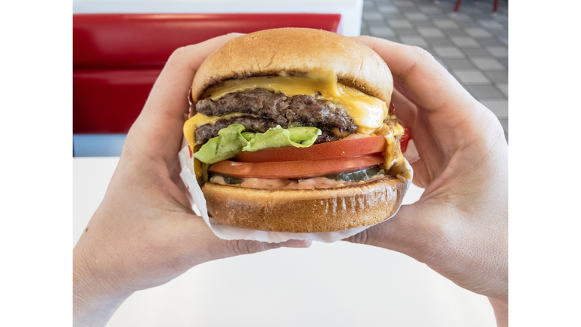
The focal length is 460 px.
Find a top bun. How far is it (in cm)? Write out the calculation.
Location: (296, 60)
Opposite edges: (206, 58), (386, 66)
Span in the image = sqrt((386 - 206)**2 + (66 - 58)**2) = 180 px
Physical span ~ 9.7 cm
Depth = focal length * physical span / span in the image = 460 * 9.7 / 180 = 24.8 cm
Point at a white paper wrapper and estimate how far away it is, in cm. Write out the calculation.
Location: (249, 233)
Opposite edges: (187, 190), (394, 215)
Span in the image = sqrt((394 - 187)**2 + (215 - 190)**2) = 209 px
Physical span ~ 11.6 cm
Depth = focal length * physical span / span in the image = 460 * 11.6 / 209 = 25.5 cm
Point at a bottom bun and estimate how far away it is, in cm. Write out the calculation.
Location: (305, 207)
Opposite edges: (208, 210), (400, 203)
Span in the image = sqrt((400 - 208)**2 + (210 - 203)**2) = 192 px
Physical span ~ 9.9 cm
Depth = focal length * physical span / span in the image = 460 * 9.9 / 192 = 23.7 cm
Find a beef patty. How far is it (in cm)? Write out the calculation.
Location: (274, 113)
Opposite edges: (197, 110), (354, 122)
Span in the image = sqrt((354 - 197)**2 + (122 - 110)**2) = 157 px
Physical span ~ 8.6 cm
Depth = focal length * physical span / span in the image = 460 * 8.6 / 157 = 25.2 cm
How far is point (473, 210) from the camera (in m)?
0.264
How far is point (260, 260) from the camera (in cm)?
31.5
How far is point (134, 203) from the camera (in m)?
0.269
